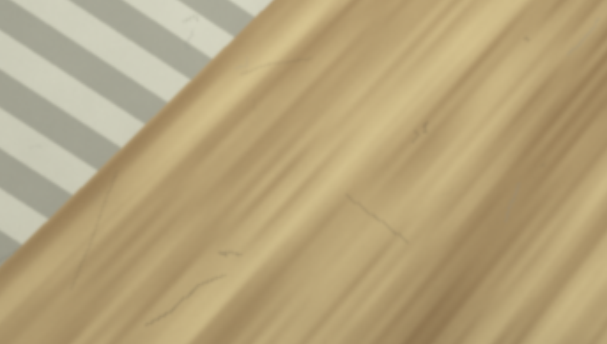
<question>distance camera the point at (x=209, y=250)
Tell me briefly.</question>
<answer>Looks like 18.6 centimeters.</answer>
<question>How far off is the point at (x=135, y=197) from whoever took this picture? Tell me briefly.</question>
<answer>It's about 18.5 centimeters away.</answer>
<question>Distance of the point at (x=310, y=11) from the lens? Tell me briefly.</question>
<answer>19.6 centimeters, roughly.</answer>
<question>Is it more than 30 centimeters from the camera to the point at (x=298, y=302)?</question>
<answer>No.</answer>
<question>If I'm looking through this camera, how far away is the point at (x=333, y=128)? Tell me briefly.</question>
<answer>About 19.4 centimeters from the camera.</answer>
